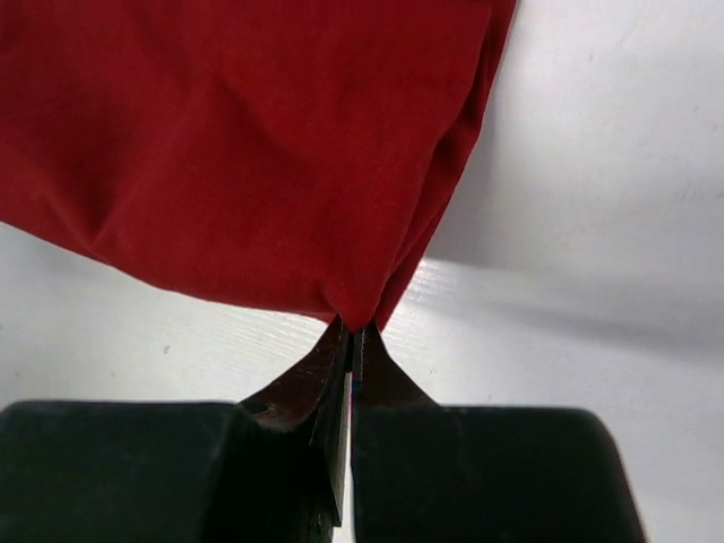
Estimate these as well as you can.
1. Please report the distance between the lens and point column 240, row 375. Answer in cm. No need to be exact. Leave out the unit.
27
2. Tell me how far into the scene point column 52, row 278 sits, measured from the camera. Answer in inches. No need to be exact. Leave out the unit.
12
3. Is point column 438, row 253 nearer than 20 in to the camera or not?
Yes
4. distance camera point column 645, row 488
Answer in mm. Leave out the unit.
203
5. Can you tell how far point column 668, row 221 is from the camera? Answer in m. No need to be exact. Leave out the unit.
0.17
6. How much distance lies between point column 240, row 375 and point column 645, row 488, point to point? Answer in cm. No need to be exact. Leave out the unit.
22
